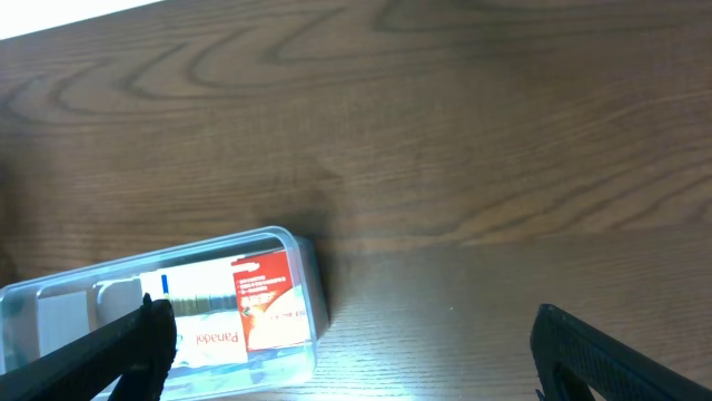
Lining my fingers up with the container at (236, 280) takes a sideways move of 0.113 meters to the left.
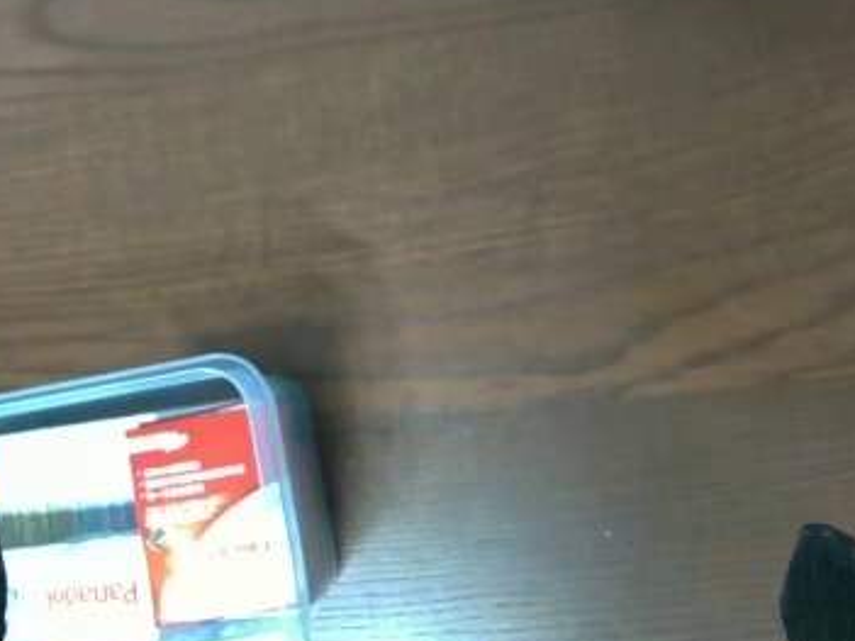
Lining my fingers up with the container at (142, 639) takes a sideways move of 0.113 meters to the left.
